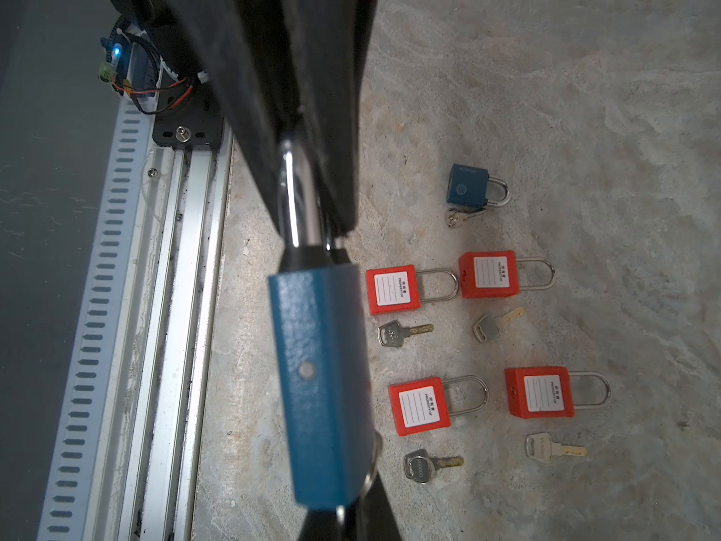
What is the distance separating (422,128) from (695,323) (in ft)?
1.038

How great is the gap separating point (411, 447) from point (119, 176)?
39.2 centimetres

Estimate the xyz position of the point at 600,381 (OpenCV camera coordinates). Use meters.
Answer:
(0.220, 0.096, 0.290)

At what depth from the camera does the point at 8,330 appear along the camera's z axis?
10.70 inches

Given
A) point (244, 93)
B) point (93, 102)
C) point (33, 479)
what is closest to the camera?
point (244, 93)

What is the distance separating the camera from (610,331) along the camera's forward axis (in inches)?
11.87

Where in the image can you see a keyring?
(462, 217)

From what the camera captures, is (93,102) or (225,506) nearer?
(225,506)

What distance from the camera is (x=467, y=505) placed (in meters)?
0.259

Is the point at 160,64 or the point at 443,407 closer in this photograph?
the point at 443,407

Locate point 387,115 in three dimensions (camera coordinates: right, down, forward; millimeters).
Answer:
(27, -158, 349)

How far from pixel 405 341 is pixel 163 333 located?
0.779ft

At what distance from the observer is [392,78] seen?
1.183 feet

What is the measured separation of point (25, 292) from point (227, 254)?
20.4cm

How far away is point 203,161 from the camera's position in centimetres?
32.6

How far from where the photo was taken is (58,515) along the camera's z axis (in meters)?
0.237

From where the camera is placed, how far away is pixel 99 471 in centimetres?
24.7

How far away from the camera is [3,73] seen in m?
0.341
